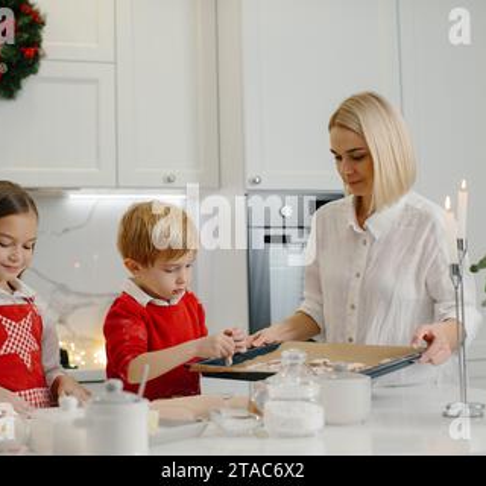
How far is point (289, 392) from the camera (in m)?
1.129
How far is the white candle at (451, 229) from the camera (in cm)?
128.9
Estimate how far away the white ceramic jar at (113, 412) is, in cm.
92.9
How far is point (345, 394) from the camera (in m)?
1.216
